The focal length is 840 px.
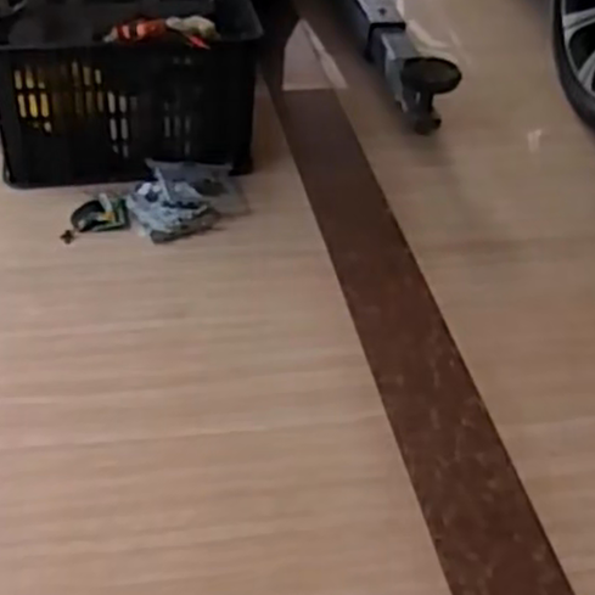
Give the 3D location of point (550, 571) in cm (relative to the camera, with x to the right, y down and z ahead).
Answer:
(32.1, 34.9, 108.0)

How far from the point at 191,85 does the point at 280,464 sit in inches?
30.62

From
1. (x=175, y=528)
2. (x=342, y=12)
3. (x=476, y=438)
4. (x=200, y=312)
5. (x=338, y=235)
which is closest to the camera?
(x=175, y=528)

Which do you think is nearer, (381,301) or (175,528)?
(175,528)

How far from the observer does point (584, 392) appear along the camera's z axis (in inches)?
51.23

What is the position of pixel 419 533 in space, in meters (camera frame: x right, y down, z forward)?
(0.157, 0.305, 1.089)

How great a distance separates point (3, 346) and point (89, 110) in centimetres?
50.8

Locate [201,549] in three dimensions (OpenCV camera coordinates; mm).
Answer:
(-123, 323, 1065)

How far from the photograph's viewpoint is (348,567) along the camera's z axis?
3.441 ft

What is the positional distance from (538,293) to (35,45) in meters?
0.986

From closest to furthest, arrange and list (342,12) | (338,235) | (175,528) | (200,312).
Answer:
(175,528) → (200,312) → (338,235) → (342,12)

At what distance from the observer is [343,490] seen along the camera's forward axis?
113.4cm

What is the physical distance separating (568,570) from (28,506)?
70.6 cm

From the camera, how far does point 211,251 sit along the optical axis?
150.9cm

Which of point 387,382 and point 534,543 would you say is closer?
point 534,543

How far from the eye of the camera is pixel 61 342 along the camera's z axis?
4.342ft

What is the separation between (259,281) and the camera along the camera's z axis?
1.454 meters

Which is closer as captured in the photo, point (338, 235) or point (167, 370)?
point (167, 370)

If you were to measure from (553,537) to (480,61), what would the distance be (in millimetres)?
1925

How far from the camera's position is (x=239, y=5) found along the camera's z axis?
1717 mm

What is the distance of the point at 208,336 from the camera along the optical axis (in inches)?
53.37

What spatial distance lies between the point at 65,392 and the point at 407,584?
0.571m

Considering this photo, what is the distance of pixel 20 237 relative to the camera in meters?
1.499
